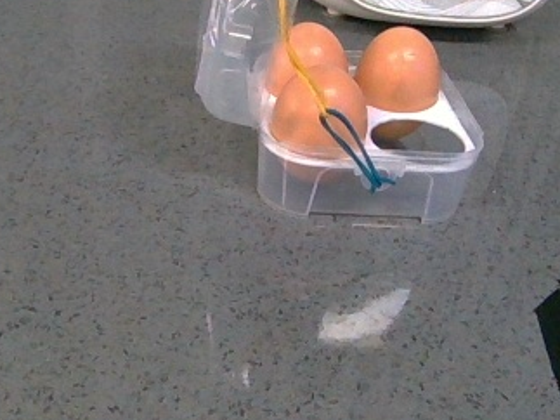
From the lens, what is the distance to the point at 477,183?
1.214 ft

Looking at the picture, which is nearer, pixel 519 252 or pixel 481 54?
pixel 519 252

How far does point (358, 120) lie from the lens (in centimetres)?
30.9

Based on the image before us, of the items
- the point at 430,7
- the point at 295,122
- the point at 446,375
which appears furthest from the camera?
the point at 430,7

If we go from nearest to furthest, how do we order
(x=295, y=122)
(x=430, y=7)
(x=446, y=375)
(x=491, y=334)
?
(x=446, y=375)
(x=491, y=334)
(x=295, y=122)
(x=430, y=7)

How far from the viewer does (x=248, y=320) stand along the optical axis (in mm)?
271

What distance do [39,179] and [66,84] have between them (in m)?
0.10

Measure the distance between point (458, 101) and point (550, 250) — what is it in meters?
0.09

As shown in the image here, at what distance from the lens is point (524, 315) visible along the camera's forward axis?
0.29 meters

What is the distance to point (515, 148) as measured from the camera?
1.325 feet

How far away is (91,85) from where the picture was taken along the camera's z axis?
409 millimetres

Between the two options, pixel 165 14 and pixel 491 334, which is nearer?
pixel 491 334

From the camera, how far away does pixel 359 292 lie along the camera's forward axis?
0.29 m

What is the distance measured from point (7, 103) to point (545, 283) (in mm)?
292

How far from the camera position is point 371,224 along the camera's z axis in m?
0.33

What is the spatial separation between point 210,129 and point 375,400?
18.5cm

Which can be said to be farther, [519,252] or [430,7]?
[430,7]

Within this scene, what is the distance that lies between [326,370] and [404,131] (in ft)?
0.45

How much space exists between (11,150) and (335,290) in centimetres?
18.1

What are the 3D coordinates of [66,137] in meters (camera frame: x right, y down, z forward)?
(-0.114, -0.038, 0.359)

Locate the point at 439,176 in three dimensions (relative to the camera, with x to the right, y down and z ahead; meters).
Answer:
(0.070, -0.016, 0.317)

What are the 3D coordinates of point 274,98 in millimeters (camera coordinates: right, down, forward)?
(-3, -52, 318)

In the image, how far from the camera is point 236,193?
336mm
